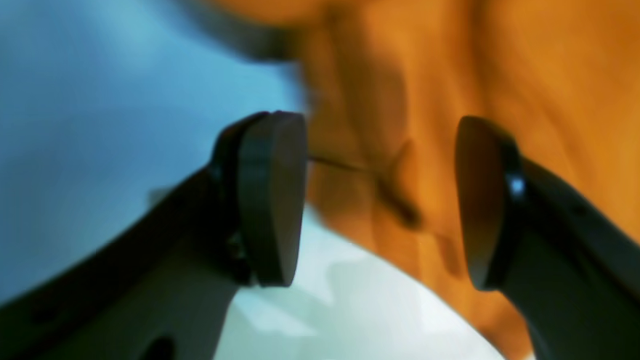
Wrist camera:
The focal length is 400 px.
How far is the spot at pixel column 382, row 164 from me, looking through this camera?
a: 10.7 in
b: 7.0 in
b: 7.0 in
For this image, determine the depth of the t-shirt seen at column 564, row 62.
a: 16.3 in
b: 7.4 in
b: 7.4 in
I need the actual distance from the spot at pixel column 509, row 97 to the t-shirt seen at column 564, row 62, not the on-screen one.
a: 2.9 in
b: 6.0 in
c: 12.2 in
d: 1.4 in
d: 1.4 in
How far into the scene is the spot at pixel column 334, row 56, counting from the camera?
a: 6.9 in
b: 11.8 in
a: 6.9 in
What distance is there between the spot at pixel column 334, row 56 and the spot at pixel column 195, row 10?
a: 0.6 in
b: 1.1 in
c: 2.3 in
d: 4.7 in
c: 2.3 in
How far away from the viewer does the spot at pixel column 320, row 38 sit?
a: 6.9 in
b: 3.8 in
a: 6.9 in
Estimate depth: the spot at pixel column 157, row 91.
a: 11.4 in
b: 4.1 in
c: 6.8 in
c: 6.8 in
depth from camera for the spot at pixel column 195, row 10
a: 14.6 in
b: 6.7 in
b: 6.7 in
